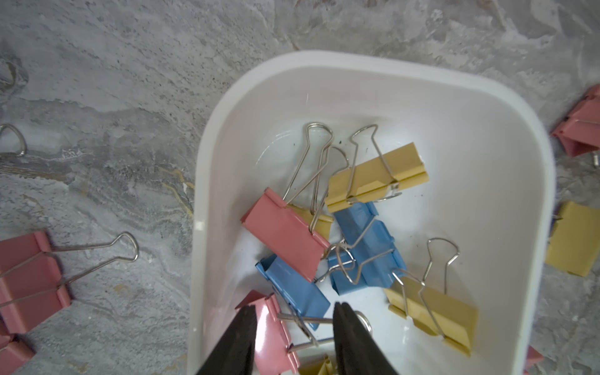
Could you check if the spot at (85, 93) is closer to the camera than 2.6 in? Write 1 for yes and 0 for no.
0
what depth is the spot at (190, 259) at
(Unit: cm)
14.7 cm
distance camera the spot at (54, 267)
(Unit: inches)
5.4 in
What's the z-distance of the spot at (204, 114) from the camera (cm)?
13.9 cm
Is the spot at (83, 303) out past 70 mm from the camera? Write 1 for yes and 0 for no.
1
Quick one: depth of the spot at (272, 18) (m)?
0.138 m
